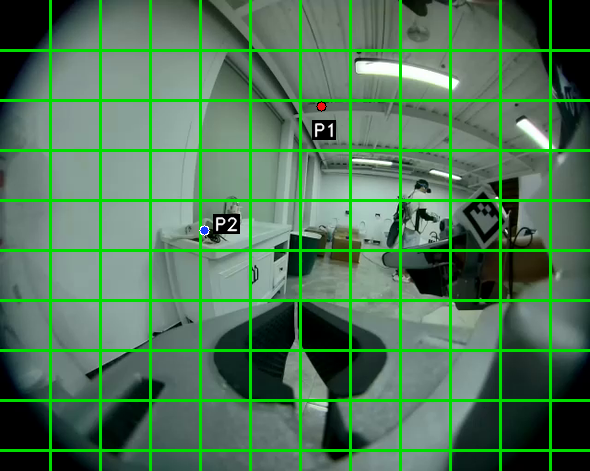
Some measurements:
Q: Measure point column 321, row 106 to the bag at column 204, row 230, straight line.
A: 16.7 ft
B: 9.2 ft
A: B
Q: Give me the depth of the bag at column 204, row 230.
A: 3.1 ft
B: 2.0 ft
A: B
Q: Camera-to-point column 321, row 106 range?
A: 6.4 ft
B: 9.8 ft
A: A
